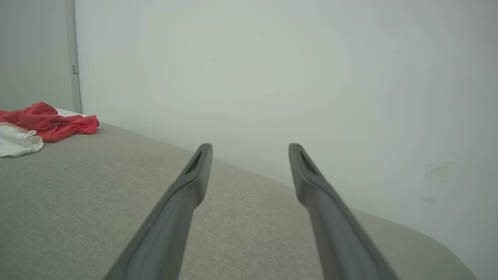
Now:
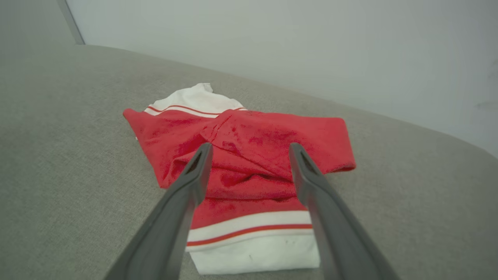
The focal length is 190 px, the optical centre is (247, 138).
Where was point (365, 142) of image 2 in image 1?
hidden
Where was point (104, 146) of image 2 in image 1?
[101, 223]
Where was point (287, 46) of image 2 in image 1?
[266, 141]
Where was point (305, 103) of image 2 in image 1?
[282, 192]
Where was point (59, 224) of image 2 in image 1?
out of view
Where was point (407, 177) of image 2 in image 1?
hidden
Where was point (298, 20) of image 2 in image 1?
[276, 123]
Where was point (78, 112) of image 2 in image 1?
[78, 186]
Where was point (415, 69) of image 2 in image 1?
[368, 167]
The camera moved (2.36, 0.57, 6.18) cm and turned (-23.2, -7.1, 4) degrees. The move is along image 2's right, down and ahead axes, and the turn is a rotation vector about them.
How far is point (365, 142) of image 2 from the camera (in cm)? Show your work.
Same point in image 1: hidden, so can't triangulate
Estimated depth ≈ 29.6 cm
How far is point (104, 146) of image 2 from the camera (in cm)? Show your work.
Same point in image 1: (101, 223)
Lens distortion: small
With the camera's turn undone = (101, 223) rotated by (23.2, 7.1, -4) degrees = (149, 145)
Parallax in x = 149 − 104 = 45 px
Pixels from centre = 149 − 247 = -98 px
Depth = (focal length × move right − pixels from centre × move ahead) / parallax = (190 × 2.36 − (-98) × 6.18) / 45 = (448.4 − (-605.64)) / 45 = 1054.04 / 45 = 23.4 cm
